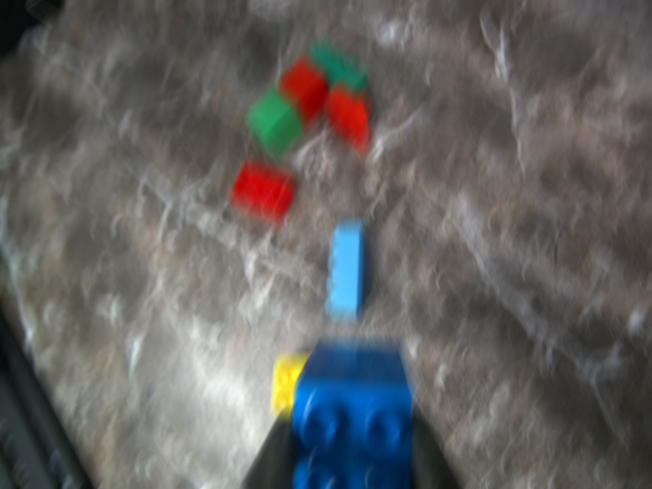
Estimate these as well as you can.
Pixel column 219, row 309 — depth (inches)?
11.3
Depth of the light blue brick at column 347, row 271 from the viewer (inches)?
9.4
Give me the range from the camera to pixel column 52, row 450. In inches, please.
11.2
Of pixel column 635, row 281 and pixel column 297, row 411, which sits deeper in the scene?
pixel column 635, row 281
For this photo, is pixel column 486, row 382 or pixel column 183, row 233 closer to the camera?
pixel column 486, row 382
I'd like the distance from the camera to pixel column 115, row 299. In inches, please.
12.4
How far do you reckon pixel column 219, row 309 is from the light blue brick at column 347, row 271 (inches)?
5.0
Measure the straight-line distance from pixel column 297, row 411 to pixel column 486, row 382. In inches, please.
7.8
